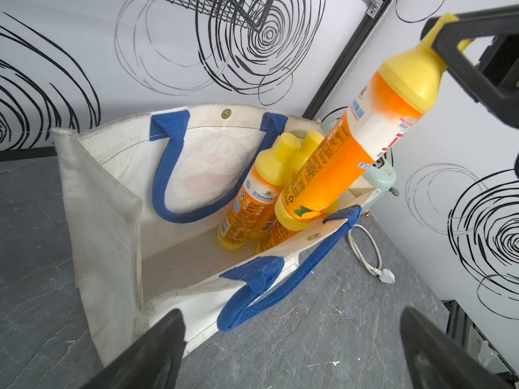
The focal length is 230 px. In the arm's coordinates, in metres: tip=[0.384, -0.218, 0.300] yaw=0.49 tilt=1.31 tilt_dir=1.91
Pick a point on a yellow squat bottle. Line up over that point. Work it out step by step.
Yellow squat bottle: pixel (270, 173)
Going straight down, the gripper lands: below the image
Error right in the image ≈ 0.023 m
Error up in the image ≈ 0.192 m
Image right, in the arm's axes = (cos(yaw), sin(yaw)) = (cos(0.49), sin(0.49)) = (0.882, 0.471)
Image up, in the arm's axes = (-sin(yaw), cos(yaw)) = (-0.471, 0.882)
Move = error right × image right + error up × image up = 0.023 × (0.882, 0.471) + 0.192 × (-0.471, 0.882) = (-0.070, 0.180) m
Target = tip + move = (0.384, -0.218) + (-0.070, 0.180) = (0.314, -0.038) m
Length of the move = √((-0.070)² + 0.180²) = 0.193 m
Lined up already (within 0.02 m)? 0.193 ≥ 0.02, so no
